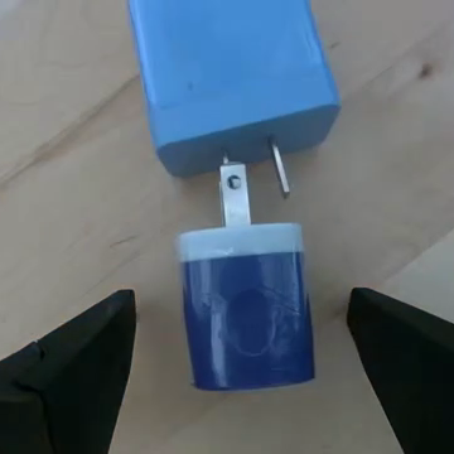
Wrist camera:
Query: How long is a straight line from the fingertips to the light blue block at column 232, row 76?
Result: Approx. 6 centimeters
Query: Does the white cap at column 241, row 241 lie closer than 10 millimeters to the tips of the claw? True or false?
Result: False
